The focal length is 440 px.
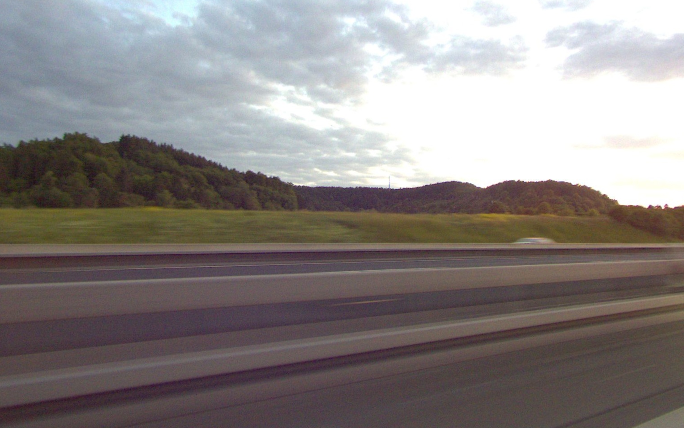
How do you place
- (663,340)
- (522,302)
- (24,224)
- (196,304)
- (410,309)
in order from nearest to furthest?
(196,304) < (663,340) < (410,309) < (522,302) < (24,224)

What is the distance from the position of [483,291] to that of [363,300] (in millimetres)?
1425

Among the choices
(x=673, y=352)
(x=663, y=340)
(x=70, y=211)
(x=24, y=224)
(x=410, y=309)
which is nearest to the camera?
(x=673, y=352)

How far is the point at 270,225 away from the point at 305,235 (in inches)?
146

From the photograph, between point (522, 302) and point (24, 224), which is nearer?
point (522, 302)

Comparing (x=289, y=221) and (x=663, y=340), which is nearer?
(x=663, y=340)

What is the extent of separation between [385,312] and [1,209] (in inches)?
1607

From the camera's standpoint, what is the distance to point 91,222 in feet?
116

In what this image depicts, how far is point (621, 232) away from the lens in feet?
265

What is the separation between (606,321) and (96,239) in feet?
117

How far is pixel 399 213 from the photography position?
6328 centimetres

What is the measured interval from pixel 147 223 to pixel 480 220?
43767 mm

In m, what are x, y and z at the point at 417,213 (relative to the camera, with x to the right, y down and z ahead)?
(11.92, -0.02, 70.77)

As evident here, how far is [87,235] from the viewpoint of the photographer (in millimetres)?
32914

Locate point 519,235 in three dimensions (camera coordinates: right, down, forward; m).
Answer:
(24.35, 2.94, 62.62)

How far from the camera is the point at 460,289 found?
13.2 feet

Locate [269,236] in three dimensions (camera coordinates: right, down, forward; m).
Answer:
(-6.95, 2.07, 41.43)

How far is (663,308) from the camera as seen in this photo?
5.79 meters

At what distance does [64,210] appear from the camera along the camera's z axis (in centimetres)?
4013

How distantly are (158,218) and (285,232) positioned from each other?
39.1 feet

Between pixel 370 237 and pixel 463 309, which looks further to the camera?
pixel 370 237

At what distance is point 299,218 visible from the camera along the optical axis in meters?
49.0

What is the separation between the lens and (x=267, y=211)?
53.3 meters
